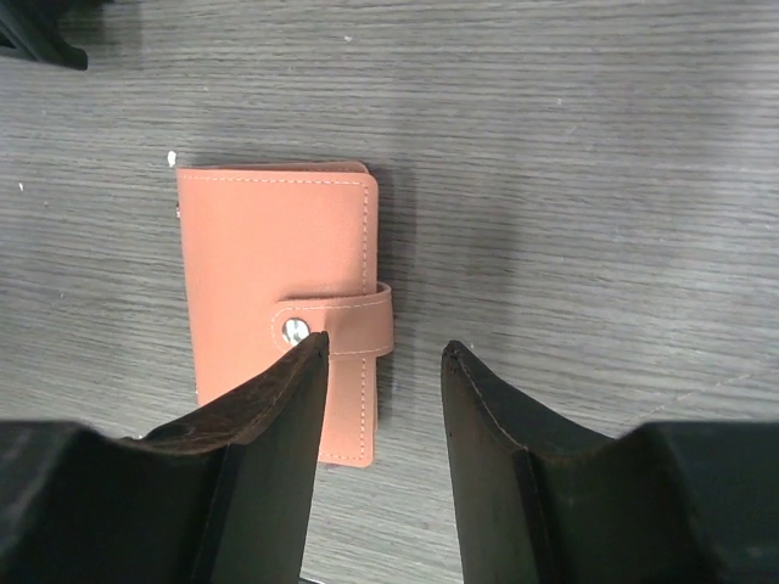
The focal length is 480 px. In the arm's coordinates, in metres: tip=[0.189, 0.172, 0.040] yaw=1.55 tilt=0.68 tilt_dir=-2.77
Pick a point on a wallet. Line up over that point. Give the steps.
Wallet: at (280, 240)
Going straight down, the gripper lands at: (394, 335)
Gap right in the image ~ -0.038 m
Gap up in the image ~ 0.032 m
Image right, in the arm's axes = (cos(yaw), sin(yaw)) = (cos(1.55), sin(1.55)) = (0.021, 1.000)
Image up, in the arm's axes = (-sin(yaw), cos(yaw)) = (-1.000, 0.021)
Move = gap right * image right + gap up * image up = -0.038 * (0.021, 1.000) + 0.032 * (-1.000, 0.021) = (-0.033, -0.037) m
Goal = tip + move = (0.189, 0.172) + (-0.033, -0.037) = (0.156, 0.135) m
Length of the move = sqrt((-0.033)**2 + (-0.037)**2) = 0.050 m
Lined up before the move (within 0.02 m)? 0.050 >= 0.02, so no
